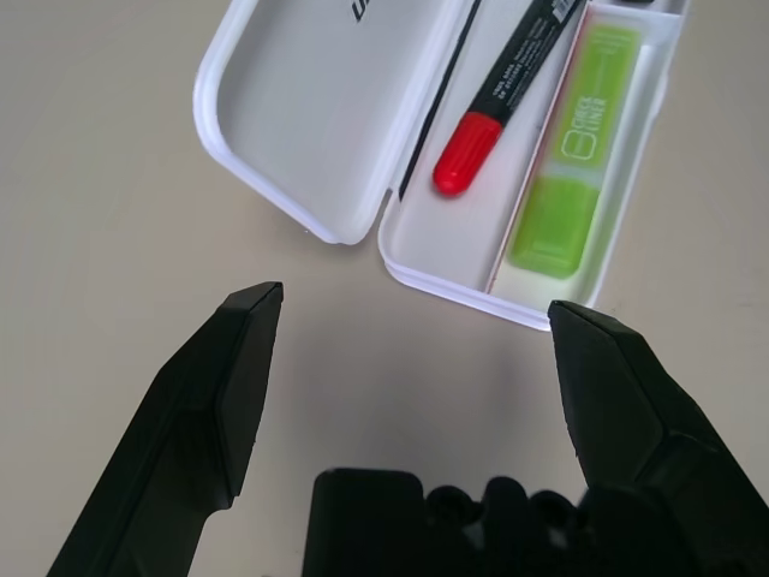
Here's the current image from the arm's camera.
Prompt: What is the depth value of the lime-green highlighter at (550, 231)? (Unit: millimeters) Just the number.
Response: 181

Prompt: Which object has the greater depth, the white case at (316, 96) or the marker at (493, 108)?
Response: marker

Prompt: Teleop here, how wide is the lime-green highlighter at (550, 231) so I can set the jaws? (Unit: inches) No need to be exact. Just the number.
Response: 1

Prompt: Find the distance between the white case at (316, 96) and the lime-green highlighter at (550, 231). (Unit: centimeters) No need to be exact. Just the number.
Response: 10

